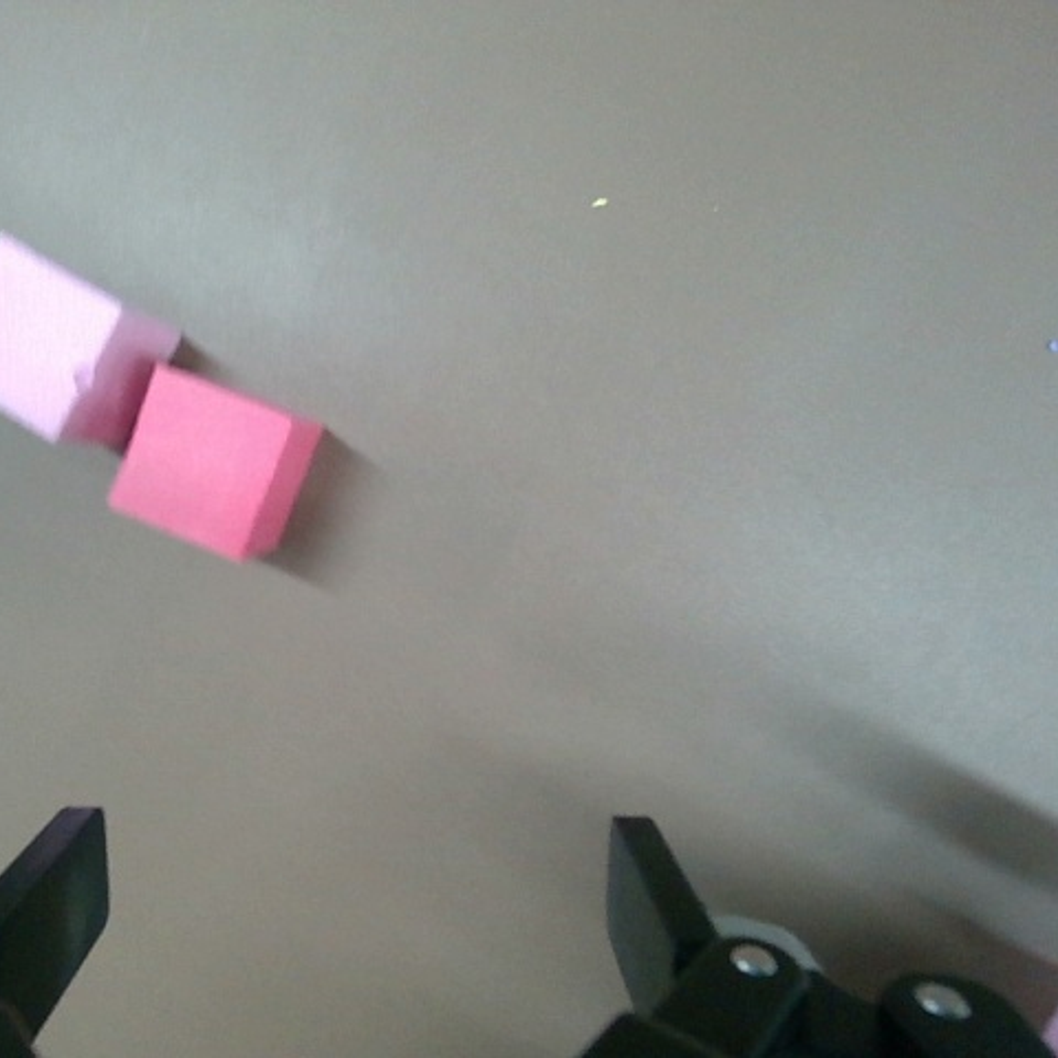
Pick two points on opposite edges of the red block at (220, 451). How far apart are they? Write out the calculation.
True size ≈ 6.2 cm
Edge pixels: (186, 540), (243, 394)
Apparent size = √((243 - 186)² + (540 - 394)²) = 157 px
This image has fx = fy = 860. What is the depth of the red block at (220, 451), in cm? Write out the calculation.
Depth = focal length · true size / apparent size = 860 · 6.2 / 157 = 34.0 cm
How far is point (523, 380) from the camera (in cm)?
37.8
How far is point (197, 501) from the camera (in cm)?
33.8
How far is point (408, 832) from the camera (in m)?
0.400
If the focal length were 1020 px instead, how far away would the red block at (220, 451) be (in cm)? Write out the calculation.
Depth = focal length · true size / apparent size = 1020 · 6.2 / 157 = 40.3 cm
